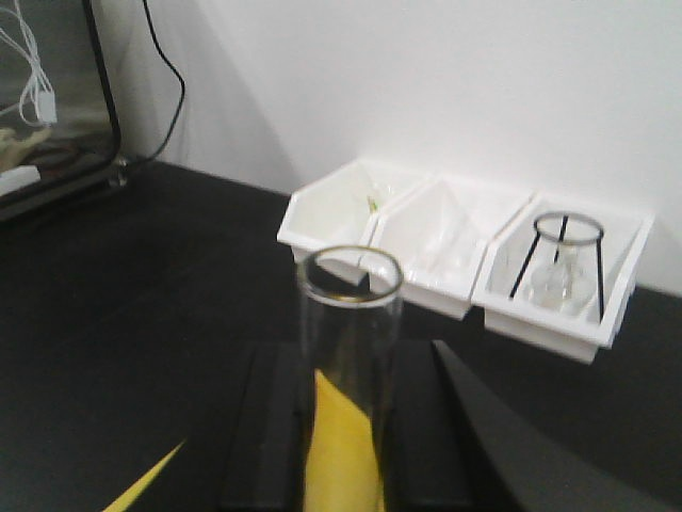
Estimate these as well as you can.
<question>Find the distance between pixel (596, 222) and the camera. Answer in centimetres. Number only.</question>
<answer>68.5</answer>
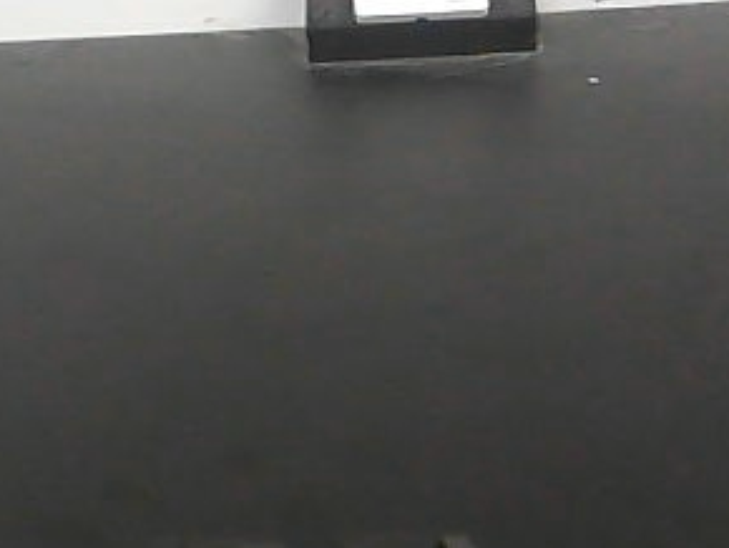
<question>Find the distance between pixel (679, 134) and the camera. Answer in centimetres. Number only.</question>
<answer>67.1</answer>
